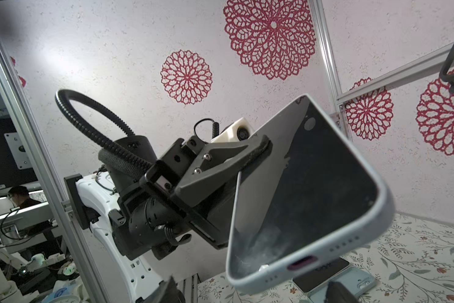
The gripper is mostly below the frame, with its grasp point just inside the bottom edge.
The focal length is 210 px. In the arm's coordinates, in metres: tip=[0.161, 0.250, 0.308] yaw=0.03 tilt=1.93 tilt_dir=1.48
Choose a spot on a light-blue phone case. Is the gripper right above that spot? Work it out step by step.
Light-blue phone case: pixel (342, 249)
Where the gripper would land: (253, 294)
Error right in the image: about 0.037 m
Error up in the image: about -0.024 m, after correcting for the viewing angle (in raw pixels, the point is above the landing spot)
Image right, in the arm's axes = (cos(yaw), sin(yaw)) = (cos(0.03), sin(0.03)) = (1.000, 0.030)
Image up, in the arm's axes = (-sin(yaw), cos(yaw)) = (-0.030, 1.000)
Move = error right * image right + error up * image up = 0.037 * (1.000, 0.030) + (-0.024) * (-0.030, 1.000) = (0.038, -0.023) m
Goal = tip + move = (0.161, 0.250) + (0.038, -0.023) = (0.199, 0.227) m
Distance to move = sqrt(0.038^2 + (-0.023)^2) = 0.044 m
Lined up (within 0.02 m)? 0.044 >= 0.02, so no
